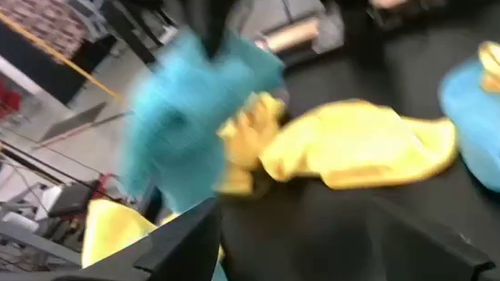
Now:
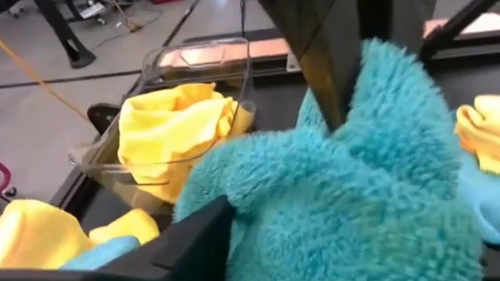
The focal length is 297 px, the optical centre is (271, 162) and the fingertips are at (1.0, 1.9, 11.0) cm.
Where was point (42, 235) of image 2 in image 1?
[112, 226]
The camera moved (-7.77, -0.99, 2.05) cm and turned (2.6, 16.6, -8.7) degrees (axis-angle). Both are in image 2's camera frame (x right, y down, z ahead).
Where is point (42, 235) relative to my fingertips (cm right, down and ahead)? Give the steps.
In image 1: (112, 226)
Lens distortion: small
Without the rotation = (112, 226) rotated by (-2.6, -16.6, 8.7) degrees = (-38, 219)
Shift in x = -38 - 42 = -80 px
Pixels from centre = -38 - 271 = -309 px
Depth = (focal length × move right - pixels from centre × move ahead) / shift = (297 × (-7.77) - (-309) × 2.05) / (-80) = (-2307.69 - (-633.45)) / (-80) = -1674.24 / (-80) = 20.9 cm
Right of the camera ≈ -16.4 cm
Down from the camera ≈ 5.3 cm
From the fingertips = (right, down, depth) - fingertips = (-16.4, 5.3, 20.9) - (1.0, 1.9, 11.0) = (-17.4, 3.4, 9.9) cm
If I closed now, would that point be between the fingertips? no
